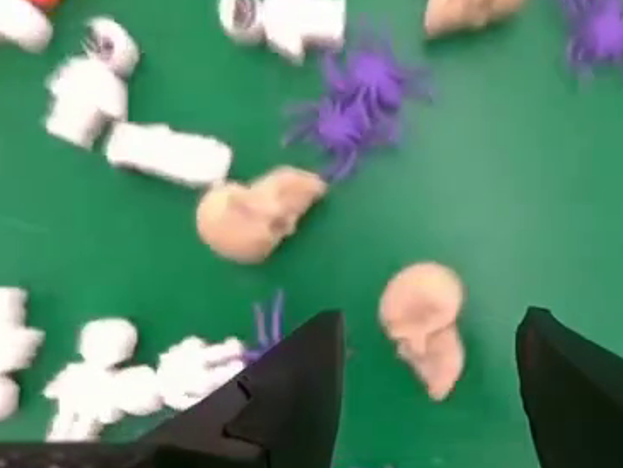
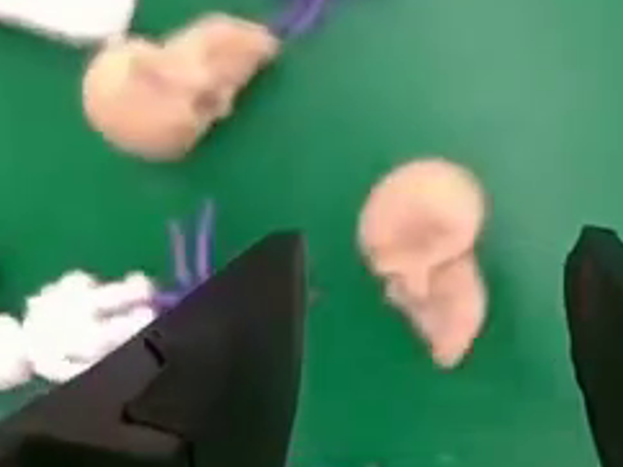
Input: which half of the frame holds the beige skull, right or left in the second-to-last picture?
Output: right
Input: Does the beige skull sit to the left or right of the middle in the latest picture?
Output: right
